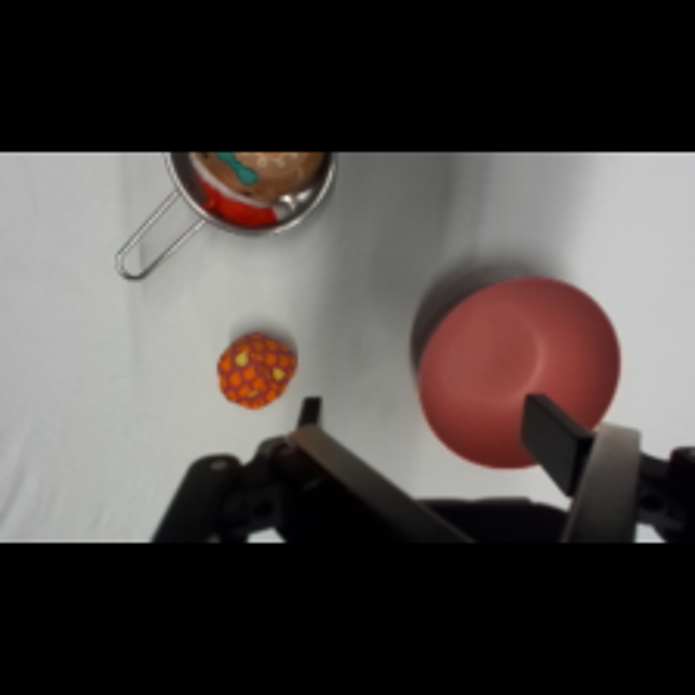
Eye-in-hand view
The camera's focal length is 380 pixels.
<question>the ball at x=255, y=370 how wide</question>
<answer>2.5 inches</answer>
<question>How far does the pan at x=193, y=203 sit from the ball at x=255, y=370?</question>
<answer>5.7 inches</answer>
